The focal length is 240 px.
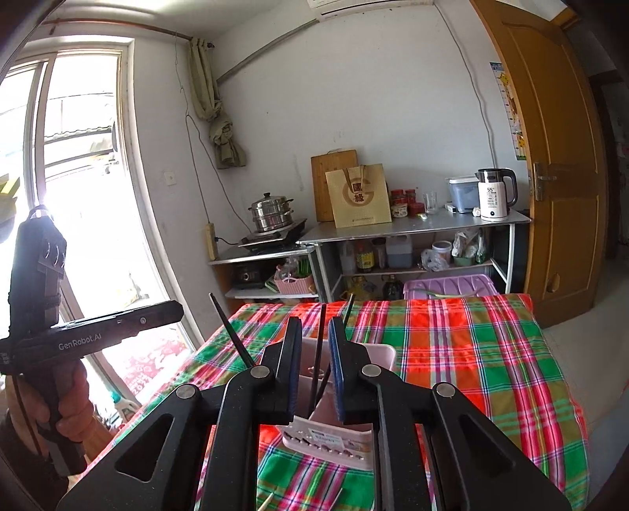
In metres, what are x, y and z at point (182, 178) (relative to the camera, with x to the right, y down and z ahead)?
(-0.803, -0.528, 1.270)

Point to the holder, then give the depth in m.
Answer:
[383,355], 0.246 m

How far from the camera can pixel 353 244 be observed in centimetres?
148.4

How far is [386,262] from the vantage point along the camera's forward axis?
1.471 metres

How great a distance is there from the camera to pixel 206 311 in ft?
4.746

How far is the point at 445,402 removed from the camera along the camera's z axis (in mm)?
59

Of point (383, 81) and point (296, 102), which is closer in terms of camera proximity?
point (383, 81)

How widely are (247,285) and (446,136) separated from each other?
1.602 metres

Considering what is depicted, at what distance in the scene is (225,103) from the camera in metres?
1.492

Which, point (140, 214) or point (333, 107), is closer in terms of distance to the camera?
point (140, 214)

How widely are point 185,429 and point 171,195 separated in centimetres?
148.0

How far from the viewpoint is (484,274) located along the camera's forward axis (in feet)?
3.873

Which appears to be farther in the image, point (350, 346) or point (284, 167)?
point (284, 167)

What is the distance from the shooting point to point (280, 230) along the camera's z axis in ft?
4.445

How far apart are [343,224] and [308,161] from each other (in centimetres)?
54.2

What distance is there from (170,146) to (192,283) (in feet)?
2.842

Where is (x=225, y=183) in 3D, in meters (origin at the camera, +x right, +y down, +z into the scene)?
(-0.629, -0.580, 1.603)

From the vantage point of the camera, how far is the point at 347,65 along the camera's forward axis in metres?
1.162
